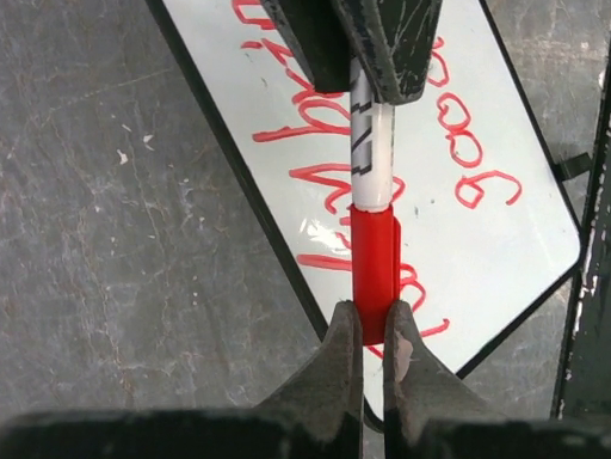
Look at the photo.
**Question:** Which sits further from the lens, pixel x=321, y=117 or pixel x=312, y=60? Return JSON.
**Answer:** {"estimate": "pixel x=321, y=117"}

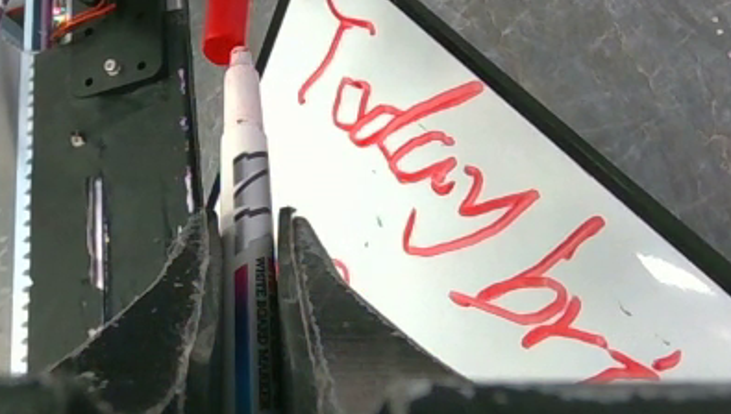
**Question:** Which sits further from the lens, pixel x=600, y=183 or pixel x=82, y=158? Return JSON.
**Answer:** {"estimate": "pixel x=82, y=158"}

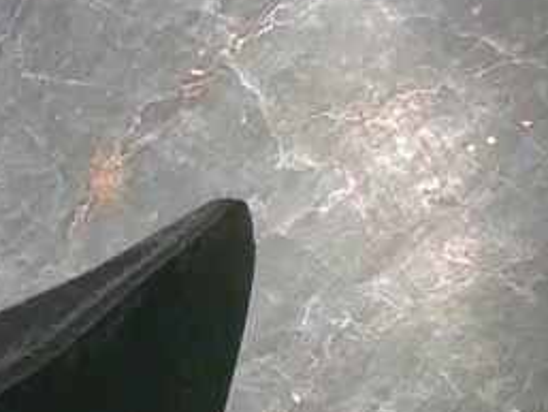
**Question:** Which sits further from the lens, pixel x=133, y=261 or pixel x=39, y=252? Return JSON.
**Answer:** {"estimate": "pixel x=39, y=252"}

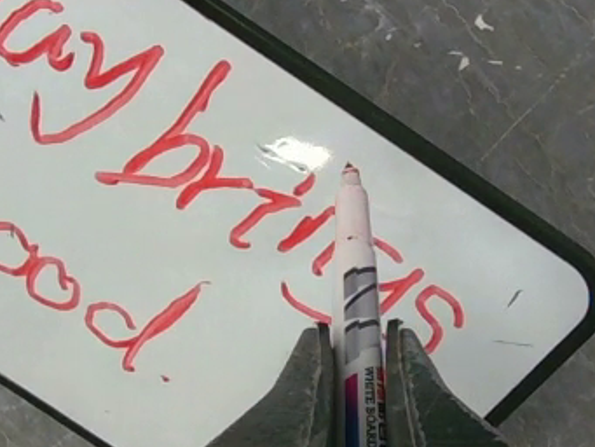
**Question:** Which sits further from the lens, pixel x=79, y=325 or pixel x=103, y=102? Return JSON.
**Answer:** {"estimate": "pixel x=79, y=325"}

